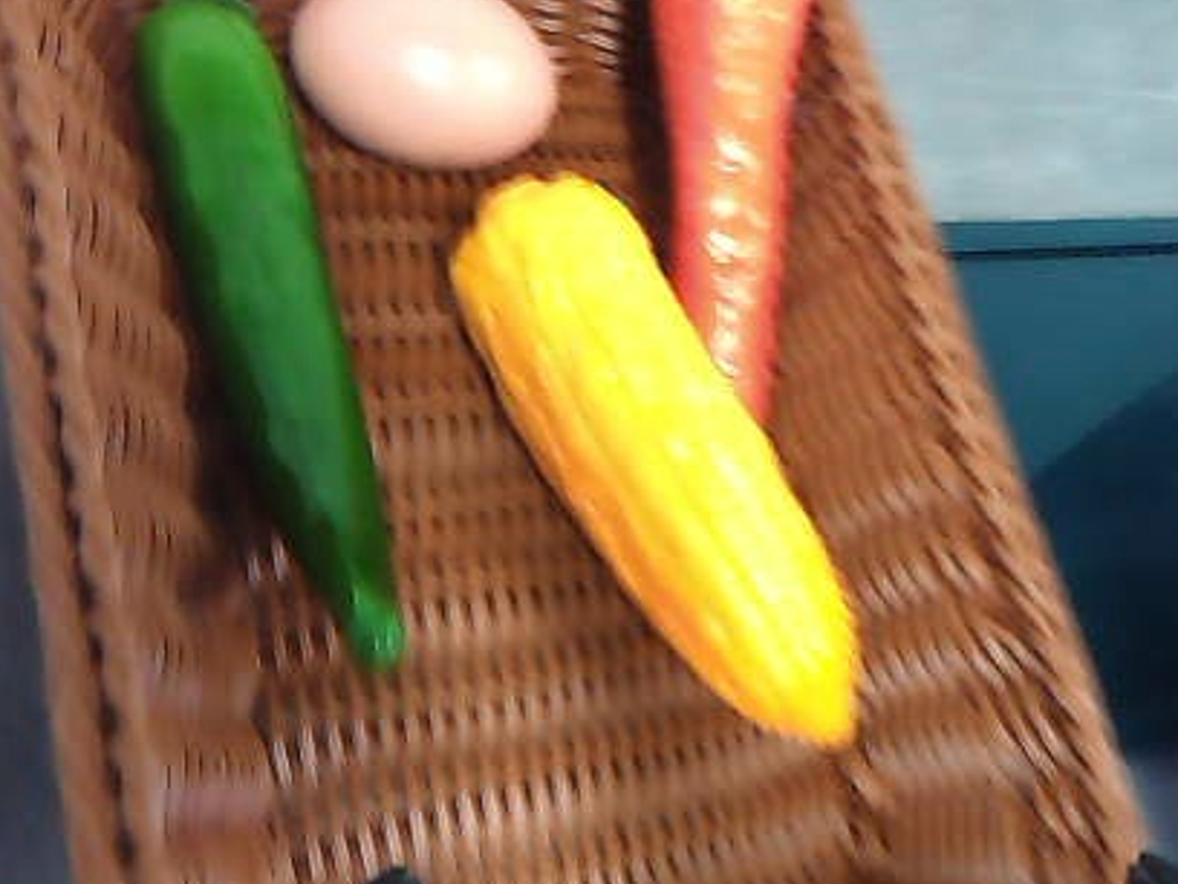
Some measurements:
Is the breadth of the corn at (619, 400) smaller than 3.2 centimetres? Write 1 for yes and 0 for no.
0

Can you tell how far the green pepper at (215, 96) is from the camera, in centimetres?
28 centimetres

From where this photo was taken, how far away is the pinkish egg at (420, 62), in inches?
12 inches

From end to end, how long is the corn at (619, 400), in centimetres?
14 centimetres

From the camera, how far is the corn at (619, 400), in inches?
11 inches

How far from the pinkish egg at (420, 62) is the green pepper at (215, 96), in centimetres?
4 centimetres

